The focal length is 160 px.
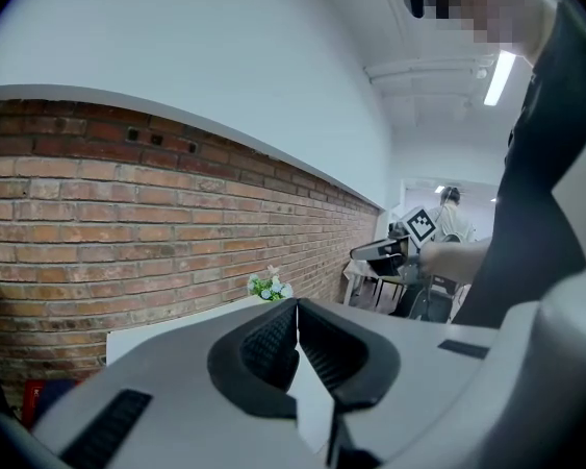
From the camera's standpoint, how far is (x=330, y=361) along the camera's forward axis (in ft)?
0.250

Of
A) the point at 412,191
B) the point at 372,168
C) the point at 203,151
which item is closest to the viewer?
the point at 203,151

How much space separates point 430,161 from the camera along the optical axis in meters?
2.185

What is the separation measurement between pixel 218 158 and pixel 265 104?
268mm

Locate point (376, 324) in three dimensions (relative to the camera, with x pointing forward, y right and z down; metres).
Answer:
(0.072, 0.044, 0.048)

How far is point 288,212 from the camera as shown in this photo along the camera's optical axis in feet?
2.877

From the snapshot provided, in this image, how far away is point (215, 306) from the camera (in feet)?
2.060

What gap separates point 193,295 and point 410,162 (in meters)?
3.588

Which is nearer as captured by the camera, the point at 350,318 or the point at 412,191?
the point at 350,318

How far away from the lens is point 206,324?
7.3cm

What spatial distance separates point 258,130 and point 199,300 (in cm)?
68.6

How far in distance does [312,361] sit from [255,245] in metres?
0.679

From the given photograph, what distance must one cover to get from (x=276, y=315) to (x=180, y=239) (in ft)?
1.786

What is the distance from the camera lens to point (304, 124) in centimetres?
62.5

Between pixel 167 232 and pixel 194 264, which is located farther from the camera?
pixel 194 264

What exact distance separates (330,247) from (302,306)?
1326 mm

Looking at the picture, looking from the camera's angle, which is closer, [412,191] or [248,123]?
[248,123]

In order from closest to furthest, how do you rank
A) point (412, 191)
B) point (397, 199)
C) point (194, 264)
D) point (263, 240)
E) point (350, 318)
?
point (350, 318), point (194, 264), point (263, 240), point (397, 199), point (412, 191)

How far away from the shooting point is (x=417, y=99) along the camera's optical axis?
168.2cm

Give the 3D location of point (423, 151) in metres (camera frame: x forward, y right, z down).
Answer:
(2.239, 2.481, -1.525)

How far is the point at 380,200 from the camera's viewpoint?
2.136 meters

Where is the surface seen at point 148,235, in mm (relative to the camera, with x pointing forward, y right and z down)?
(394, -457, 10)

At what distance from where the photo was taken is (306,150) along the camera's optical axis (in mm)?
674
